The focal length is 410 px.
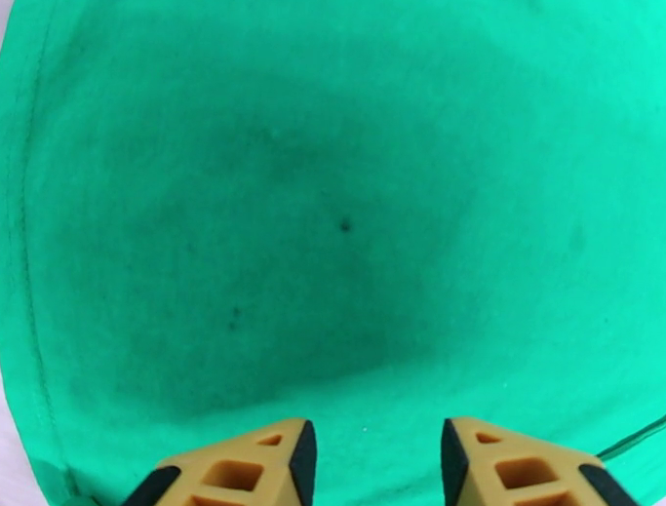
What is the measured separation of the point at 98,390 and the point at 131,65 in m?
0.09

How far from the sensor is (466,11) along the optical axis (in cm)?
9.3

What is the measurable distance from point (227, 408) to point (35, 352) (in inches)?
2.39

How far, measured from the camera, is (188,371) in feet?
0.33

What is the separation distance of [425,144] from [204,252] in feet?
0.20

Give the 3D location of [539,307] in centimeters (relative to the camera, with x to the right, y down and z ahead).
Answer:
(6.4, 1.7, 11.5)

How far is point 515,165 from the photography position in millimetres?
104

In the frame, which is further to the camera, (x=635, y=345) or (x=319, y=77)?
(x=635, y=345)

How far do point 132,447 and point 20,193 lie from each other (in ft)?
0.26

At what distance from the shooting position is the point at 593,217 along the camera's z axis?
11.3 centimetres

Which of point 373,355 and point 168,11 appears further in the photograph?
point 373,355

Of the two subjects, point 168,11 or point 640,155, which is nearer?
point 168,11

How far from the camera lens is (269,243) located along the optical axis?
3.81 inches

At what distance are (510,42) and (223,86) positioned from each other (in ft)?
0.26

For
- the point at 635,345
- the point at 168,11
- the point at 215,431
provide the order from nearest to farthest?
the point at 168,11 < the point at 215,431 < the point at 635,345

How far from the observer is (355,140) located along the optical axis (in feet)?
0.31

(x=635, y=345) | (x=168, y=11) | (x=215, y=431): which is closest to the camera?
(x=168, y=11)

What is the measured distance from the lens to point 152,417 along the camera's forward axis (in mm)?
100

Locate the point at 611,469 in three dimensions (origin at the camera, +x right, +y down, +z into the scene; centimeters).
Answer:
(14.1, 11.4, 14.8)

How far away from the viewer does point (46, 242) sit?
3.38 inches

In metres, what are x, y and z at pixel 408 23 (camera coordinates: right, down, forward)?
(0.018, -0.059, 0.092)

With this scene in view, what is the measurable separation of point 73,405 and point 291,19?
12.1 cm

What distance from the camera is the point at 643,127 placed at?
0.11 m
